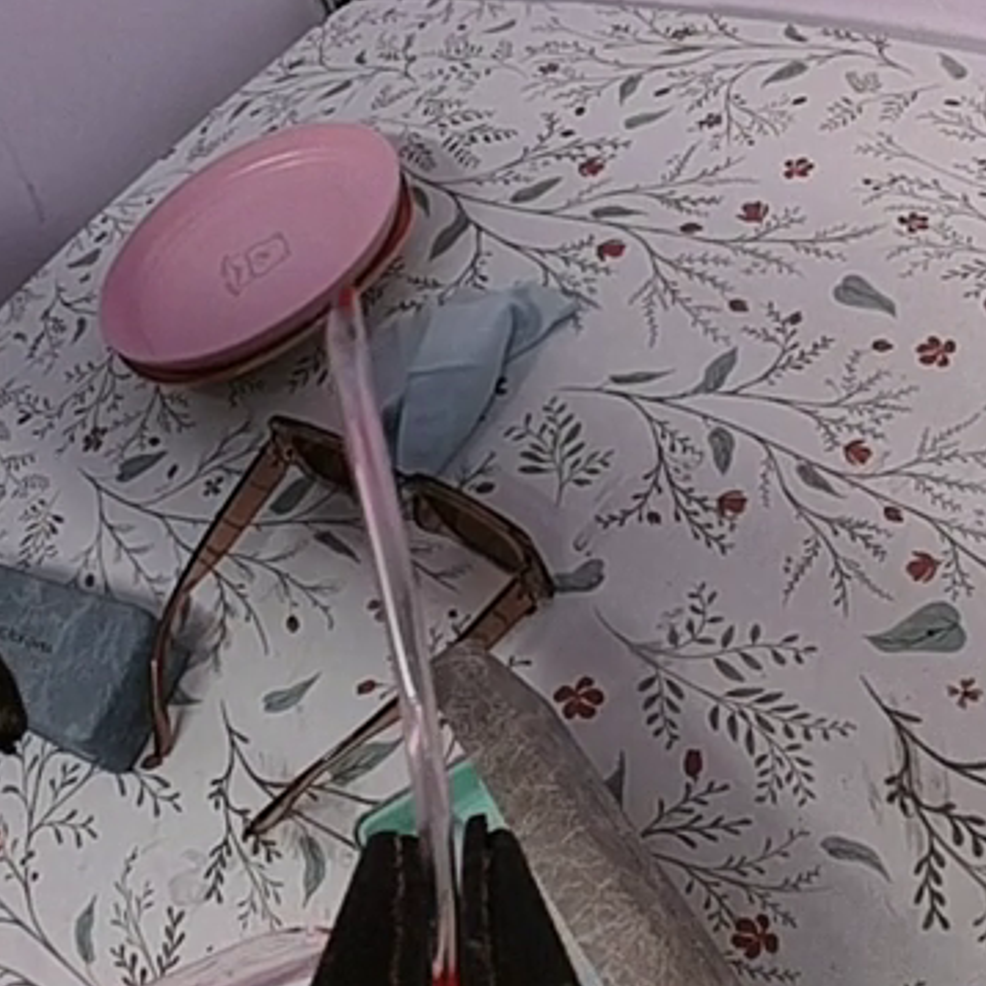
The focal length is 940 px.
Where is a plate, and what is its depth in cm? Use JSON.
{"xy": [282, 221], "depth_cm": 55.5}
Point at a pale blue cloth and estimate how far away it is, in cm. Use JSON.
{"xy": [442, 353], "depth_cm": 43.1}
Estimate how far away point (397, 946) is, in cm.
7.3
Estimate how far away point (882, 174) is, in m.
0.422
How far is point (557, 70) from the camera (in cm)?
59.7
